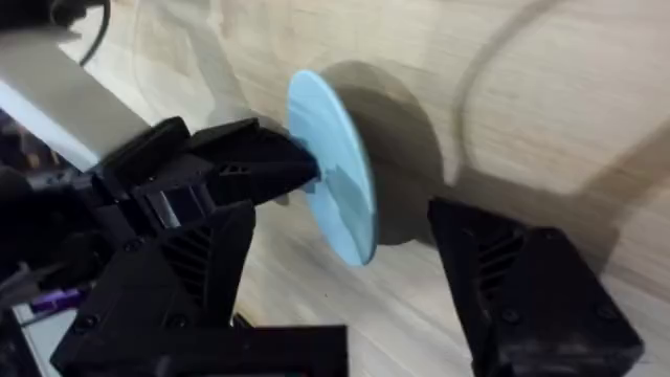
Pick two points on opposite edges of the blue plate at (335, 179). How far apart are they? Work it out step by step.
True size ≈ 10.7 cm
Edges: (309, 70), (359, 265)
Size in pixels = √((359 - 309)² + (265 - 70)²) = 201 px
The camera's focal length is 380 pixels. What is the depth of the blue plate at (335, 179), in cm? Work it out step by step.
Depth = focal length · true size / size in pixels = 380 · 10.7 / 201 = 20.2 cm
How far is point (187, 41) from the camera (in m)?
0.328
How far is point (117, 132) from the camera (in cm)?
25.1
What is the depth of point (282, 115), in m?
0.272
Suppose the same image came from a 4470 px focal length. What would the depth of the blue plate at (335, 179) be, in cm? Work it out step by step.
Depth = focal length · true size / size in pixels = 4470 · 10.7 / 201 = 238.0 cm
